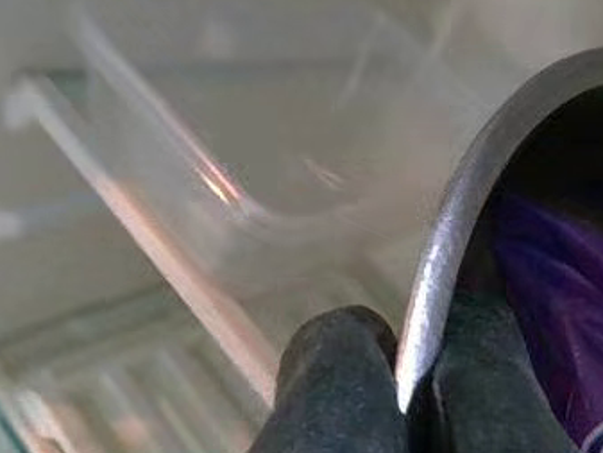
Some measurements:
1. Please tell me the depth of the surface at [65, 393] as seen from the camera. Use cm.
34.7 centimetres
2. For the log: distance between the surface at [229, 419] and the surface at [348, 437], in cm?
32.1 centimetres
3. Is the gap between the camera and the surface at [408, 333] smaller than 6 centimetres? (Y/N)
N
